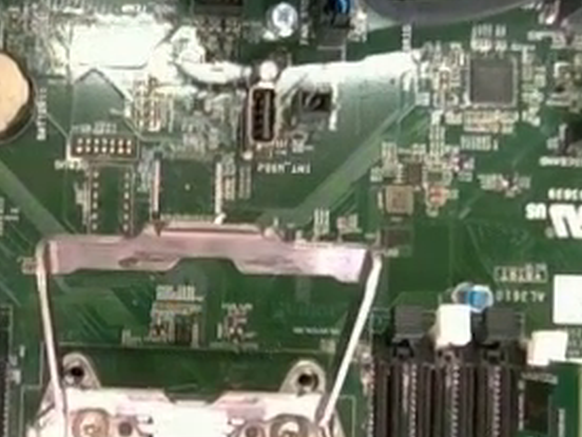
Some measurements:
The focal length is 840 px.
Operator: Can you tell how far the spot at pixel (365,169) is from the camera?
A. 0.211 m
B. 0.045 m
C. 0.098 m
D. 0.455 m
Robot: A
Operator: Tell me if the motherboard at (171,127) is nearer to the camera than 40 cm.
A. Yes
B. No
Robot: A
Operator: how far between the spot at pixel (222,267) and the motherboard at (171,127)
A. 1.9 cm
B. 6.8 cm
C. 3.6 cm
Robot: C
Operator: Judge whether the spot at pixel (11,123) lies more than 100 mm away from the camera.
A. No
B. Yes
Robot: B
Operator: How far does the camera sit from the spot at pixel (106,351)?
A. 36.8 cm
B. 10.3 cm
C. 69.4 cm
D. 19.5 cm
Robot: D
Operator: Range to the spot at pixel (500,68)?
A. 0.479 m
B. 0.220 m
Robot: B
